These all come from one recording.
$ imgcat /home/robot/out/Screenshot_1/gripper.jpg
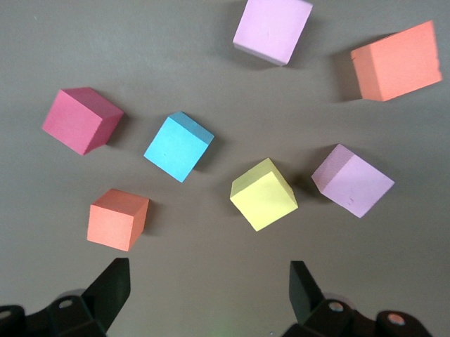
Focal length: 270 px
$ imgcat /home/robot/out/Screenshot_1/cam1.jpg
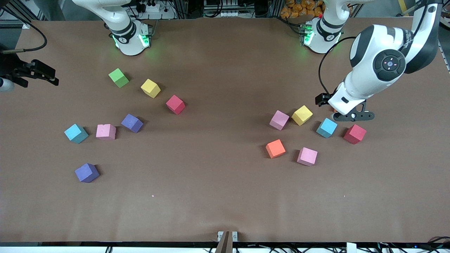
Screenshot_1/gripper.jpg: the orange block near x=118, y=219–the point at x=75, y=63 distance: 0.220 m.
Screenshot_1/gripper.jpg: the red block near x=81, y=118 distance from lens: 0.329 m.
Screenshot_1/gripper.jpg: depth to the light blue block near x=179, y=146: 0.331 m.
